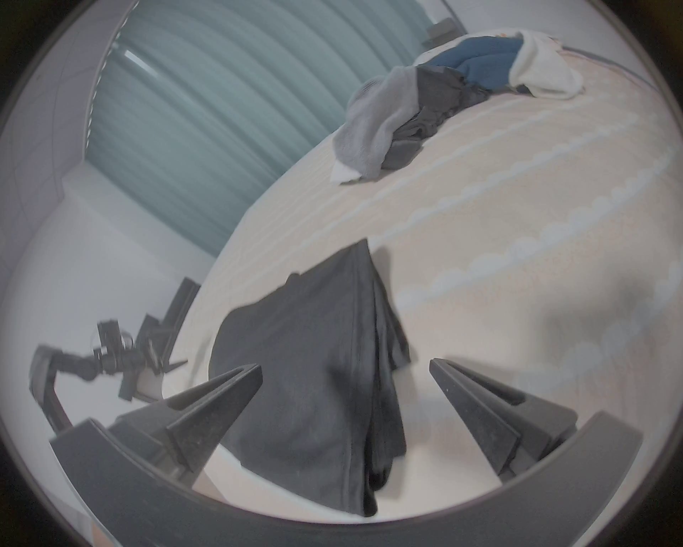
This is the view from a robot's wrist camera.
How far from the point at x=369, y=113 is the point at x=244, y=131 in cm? approx. 152.3 cm
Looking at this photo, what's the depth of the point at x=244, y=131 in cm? approx. 112.8 cm
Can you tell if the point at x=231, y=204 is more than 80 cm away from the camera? yes
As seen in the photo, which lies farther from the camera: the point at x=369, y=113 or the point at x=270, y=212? the point at x=270, y=212
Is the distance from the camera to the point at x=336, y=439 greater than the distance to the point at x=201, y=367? no
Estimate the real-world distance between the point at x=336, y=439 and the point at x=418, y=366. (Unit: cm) approx. 6.7 cm
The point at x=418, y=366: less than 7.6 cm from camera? no
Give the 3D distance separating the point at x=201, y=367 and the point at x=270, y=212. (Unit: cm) approx. 53.8 cm
